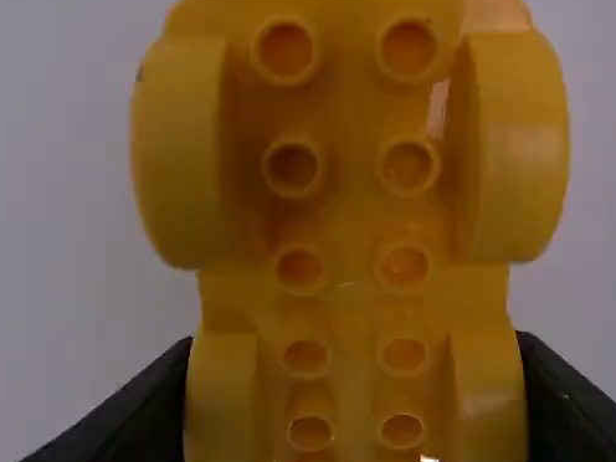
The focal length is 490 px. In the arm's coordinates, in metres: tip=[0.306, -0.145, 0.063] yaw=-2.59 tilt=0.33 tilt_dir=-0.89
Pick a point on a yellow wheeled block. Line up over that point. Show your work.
Yellow wheeled block: pixel (350, 215)
Where the gripper would land: (357, 362)
Gap right in the picture ≈ 0.000 m
Gap up in the picture ≈ 0.033 m
Picture right, in the arm's axes = (cos(yaw), sin(yaw)) = (cos(-2.59), sin(-2.59)) = (-0.852, -0.524)
Picture up, in the arm's axes = (-sin(yaw), cos(yaw)) = (0.524, -0.852)
Move = gap right × picture right + gap up × picture up = 0.000 × (-0.852, -0.524) + 0.033 × (0.524, -0.852) = (0.017, -0.028) m
Goal = tip + move = (0.306, -0.145) + (0.017, -0.028) = (0.323, -0.173) m
Length of the move = √(0.017² + (-0.028)²) = 0.033 m
Lined up already (within 0.02 m)? 0.033 ≥ 0.02, so no
